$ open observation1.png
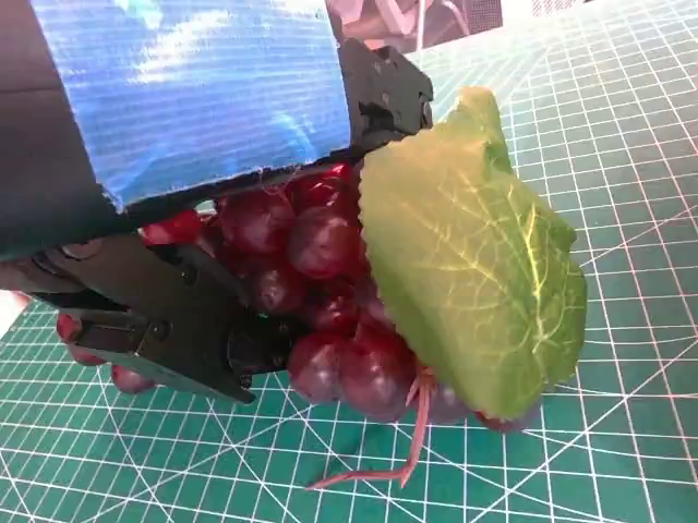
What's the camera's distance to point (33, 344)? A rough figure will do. around 21 cm
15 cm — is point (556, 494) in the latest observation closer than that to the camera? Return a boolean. true
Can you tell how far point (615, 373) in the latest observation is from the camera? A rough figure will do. around 11 cm
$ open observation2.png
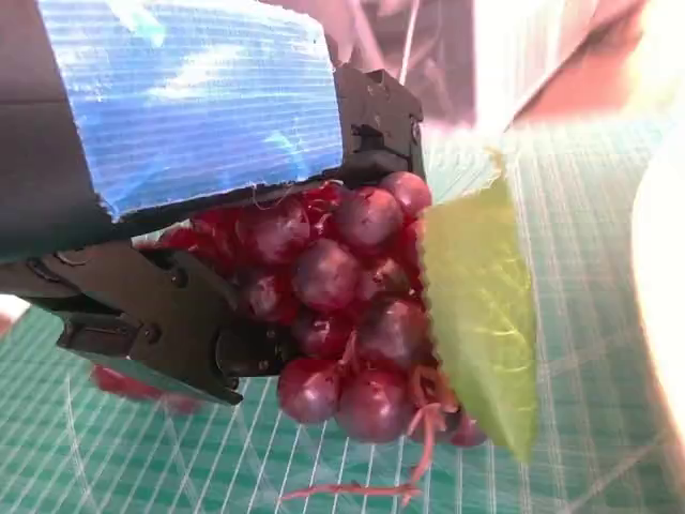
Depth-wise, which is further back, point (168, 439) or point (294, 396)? point (168, 439)
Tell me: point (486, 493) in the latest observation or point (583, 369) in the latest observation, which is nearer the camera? point (486, 493) in the latest observation
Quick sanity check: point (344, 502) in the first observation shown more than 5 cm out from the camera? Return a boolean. true
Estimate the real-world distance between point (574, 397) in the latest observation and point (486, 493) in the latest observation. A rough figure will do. around 5 cm
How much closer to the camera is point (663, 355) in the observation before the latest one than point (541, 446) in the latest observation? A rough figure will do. 3 cm
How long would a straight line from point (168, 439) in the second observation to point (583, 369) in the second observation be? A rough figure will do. around 17 cm
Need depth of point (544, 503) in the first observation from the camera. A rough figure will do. around 9 cm
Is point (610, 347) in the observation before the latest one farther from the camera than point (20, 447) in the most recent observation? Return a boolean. false
